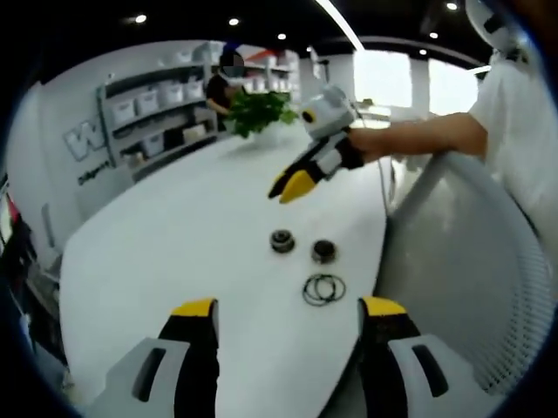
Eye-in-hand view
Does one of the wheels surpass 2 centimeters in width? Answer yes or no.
Yes.
